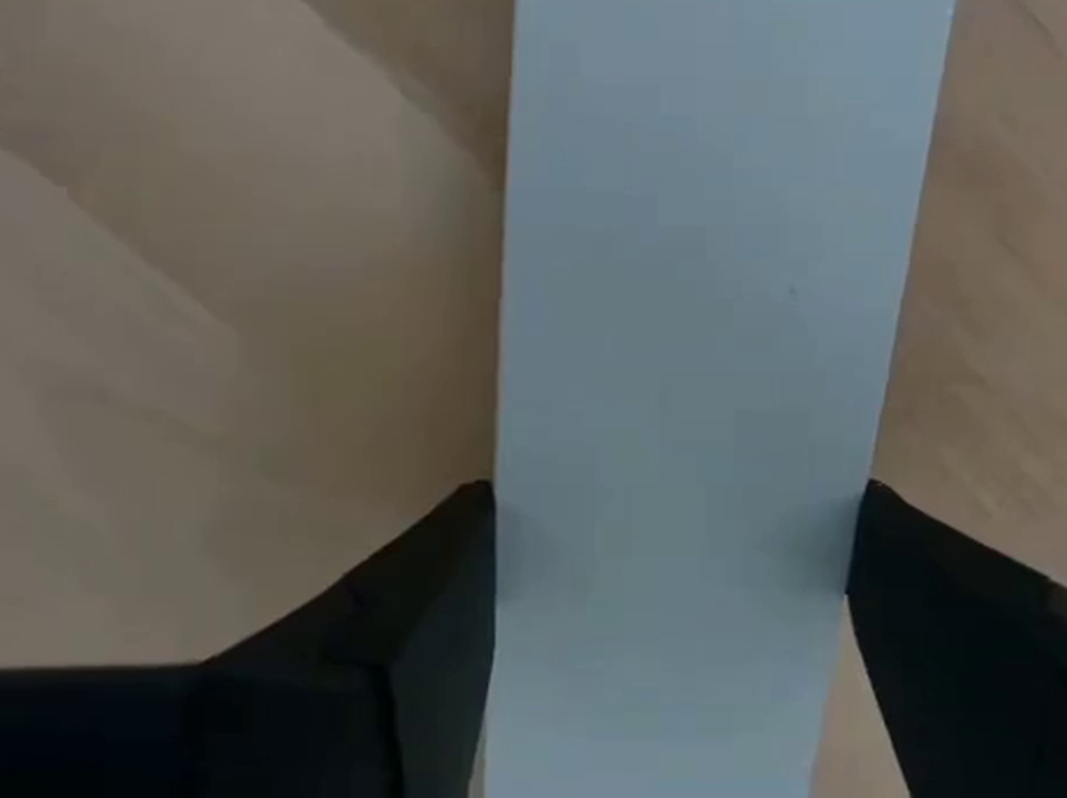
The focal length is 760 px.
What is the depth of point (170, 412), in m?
0.122
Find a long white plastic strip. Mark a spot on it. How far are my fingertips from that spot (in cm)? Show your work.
Where the fingertips would meet: pixel (662, 512), depth: about 10.9 cm
Long white plastic strip: pixel (727, 84), depth: about 8.5 cm
Ahead = object depth - fingertip depth = 8.5 - 10.9 = -2.4 cm
Right of the fingertips: about 0.5 cm
Down from the fingertips: about -5.2 cm
Total distance = sqrt(ahead^2 + right^2 + down^2) = sqrt((-2.4)^2 + 0.5^2 + (-5.2)^2) = 5.7 cm
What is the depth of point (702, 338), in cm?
9.2
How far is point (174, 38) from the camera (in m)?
0.108
